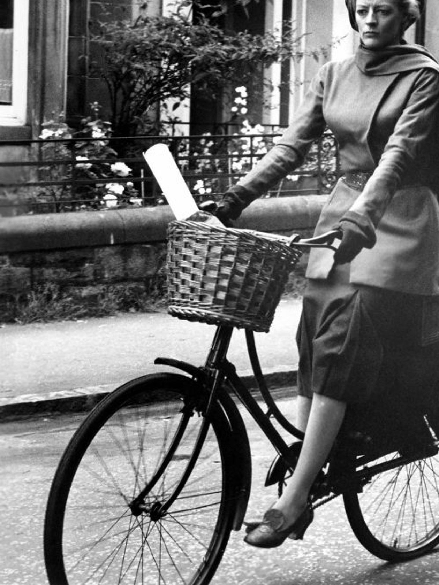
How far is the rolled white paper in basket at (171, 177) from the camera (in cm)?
403.5
